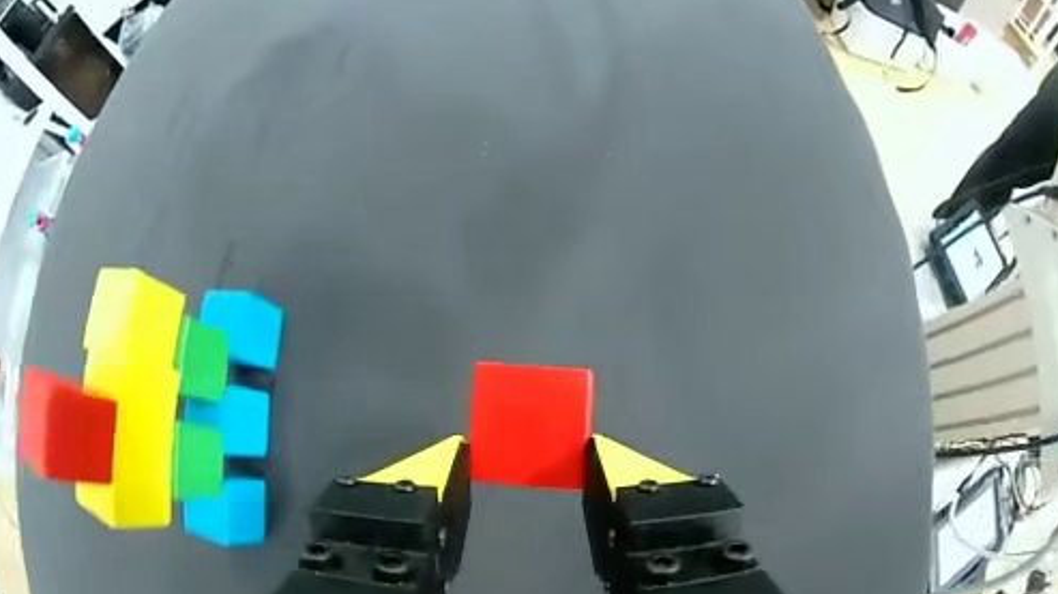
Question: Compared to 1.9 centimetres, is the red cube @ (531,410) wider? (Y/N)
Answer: Y

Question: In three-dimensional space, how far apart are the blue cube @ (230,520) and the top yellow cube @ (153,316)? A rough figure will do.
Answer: The blue cube @ (230,520) and the top yellow cube @ (153,316) sit about 9 centimetres from each other.

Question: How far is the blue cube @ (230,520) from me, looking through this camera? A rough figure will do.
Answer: From the lens, the blue cube @ (230,520) is about 14 centimetres away.

